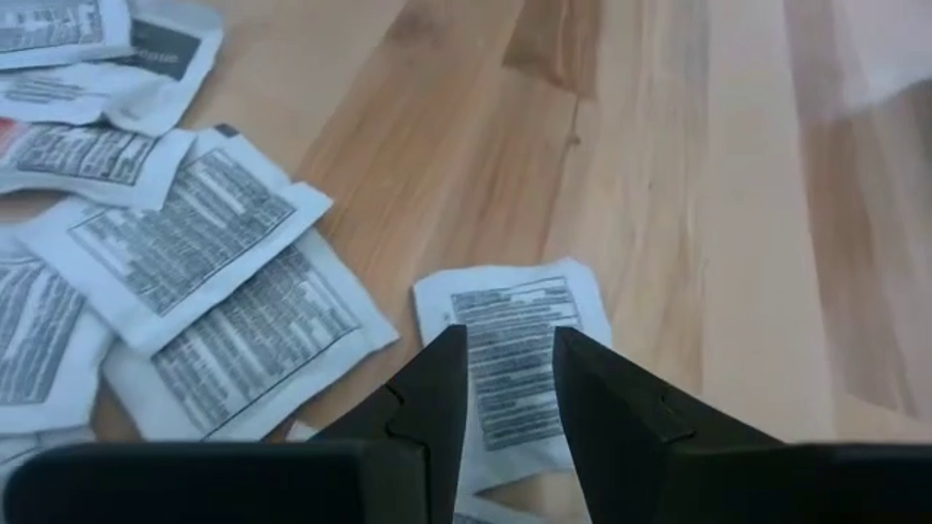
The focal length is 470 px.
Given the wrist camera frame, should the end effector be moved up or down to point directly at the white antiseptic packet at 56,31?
up
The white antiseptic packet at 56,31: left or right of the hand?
left
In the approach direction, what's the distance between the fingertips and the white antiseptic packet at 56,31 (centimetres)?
5.1
